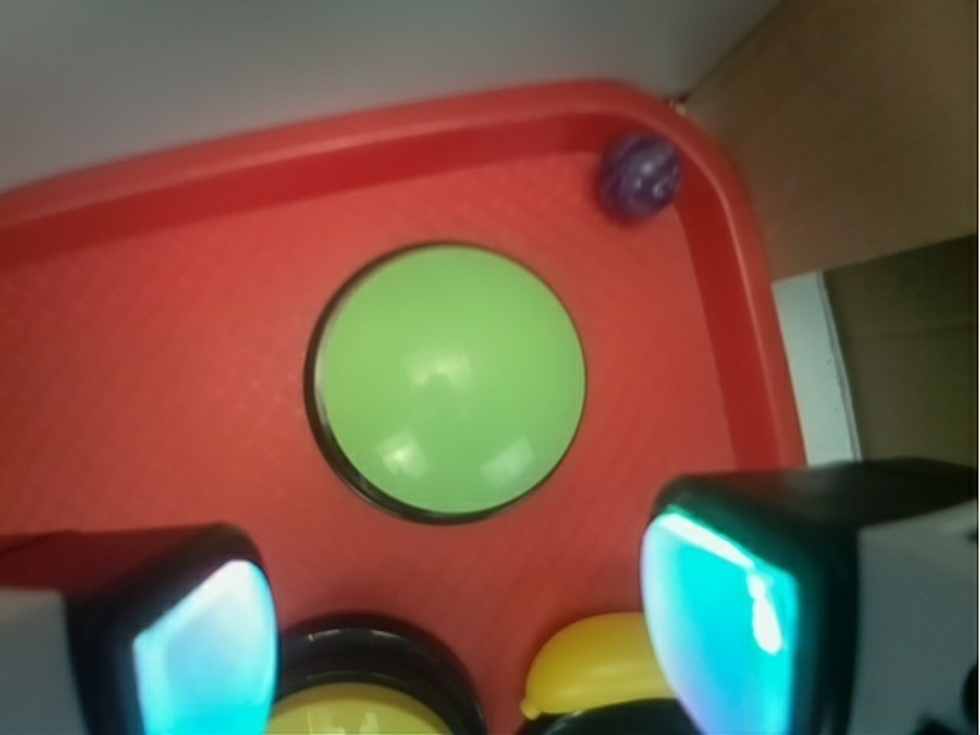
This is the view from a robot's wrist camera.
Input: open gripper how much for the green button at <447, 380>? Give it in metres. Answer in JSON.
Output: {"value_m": 0.071}
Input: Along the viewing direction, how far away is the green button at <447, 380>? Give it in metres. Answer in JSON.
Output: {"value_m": 0.128}
